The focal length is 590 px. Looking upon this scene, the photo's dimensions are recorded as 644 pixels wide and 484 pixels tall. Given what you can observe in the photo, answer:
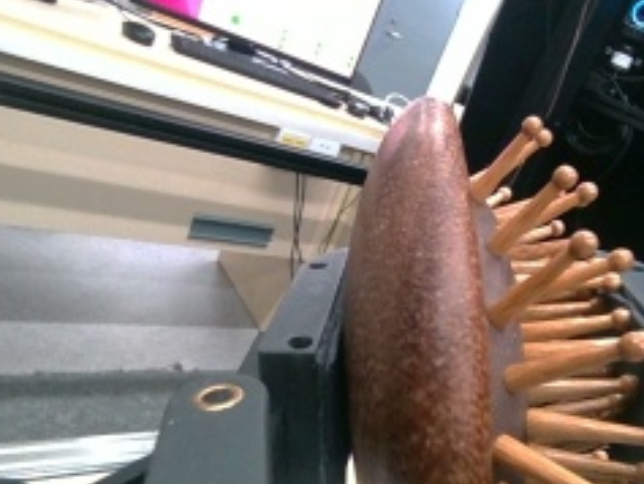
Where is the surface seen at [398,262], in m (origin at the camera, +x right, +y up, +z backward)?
(0.010, -0.003, -0.076)

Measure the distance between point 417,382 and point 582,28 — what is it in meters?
1.330

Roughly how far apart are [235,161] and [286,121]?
16.2 cm

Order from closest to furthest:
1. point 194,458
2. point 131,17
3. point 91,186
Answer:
point 194,458, point 91,186, point 131,17

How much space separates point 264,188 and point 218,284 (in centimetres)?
63.3

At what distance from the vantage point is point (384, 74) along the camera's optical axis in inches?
185.48

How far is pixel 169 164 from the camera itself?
54.16 inches

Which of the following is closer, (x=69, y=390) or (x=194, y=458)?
(x=194, y=458)

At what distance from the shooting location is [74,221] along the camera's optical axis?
137.3 cm

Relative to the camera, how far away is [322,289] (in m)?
0.096

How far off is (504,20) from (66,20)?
0.884 m

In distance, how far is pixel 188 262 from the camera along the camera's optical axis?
82.63 inches

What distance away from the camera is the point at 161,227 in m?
1.458

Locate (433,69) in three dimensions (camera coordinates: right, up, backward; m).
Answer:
(0.927, 1.423, -4.837)

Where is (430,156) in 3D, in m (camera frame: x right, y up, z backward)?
(0.016, 0.012, -0.085)

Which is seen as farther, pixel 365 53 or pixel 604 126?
pixel 365 53

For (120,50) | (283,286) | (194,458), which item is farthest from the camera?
(283,286)

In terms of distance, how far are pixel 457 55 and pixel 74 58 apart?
4.023 m

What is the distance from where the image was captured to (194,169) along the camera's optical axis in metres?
1.406

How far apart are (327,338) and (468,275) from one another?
0.022 meters

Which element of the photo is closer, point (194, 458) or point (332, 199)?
point (194, 458)

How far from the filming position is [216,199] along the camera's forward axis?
146.9 centimetres

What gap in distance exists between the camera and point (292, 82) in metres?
1.564
